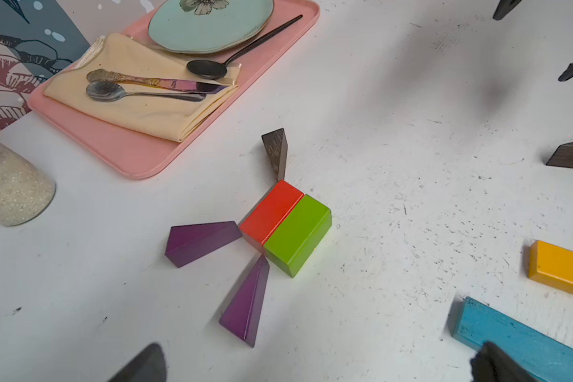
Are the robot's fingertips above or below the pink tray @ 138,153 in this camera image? below
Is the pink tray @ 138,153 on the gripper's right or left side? left
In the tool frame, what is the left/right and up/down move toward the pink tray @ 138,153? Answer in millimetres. 213 to the left; 63 down
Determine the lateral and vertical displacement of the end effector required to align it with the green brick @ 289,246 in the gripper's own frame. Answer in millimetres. 24 to the left; 85 down
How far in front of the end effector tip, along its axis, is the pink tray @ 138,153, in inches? 11.3
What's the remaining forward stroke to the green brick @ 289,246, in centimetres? 15.3
